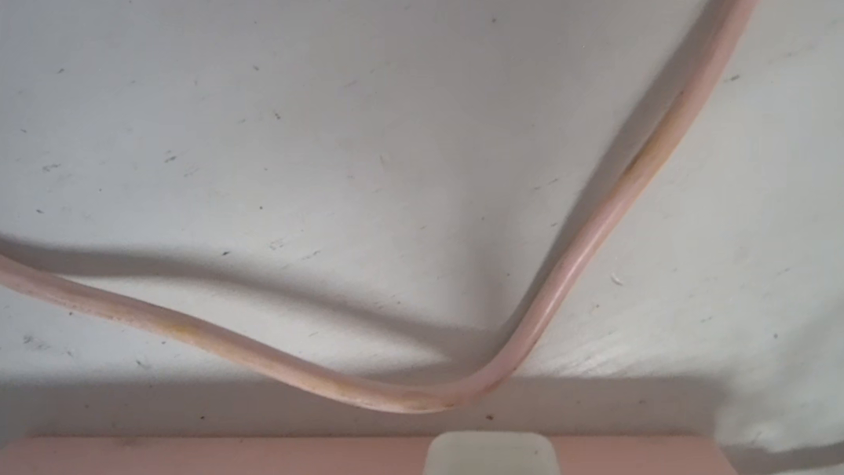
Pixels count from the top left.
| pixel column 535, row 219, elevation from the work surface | 0 millimeters |
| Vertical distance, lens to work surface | 143 millimeters |
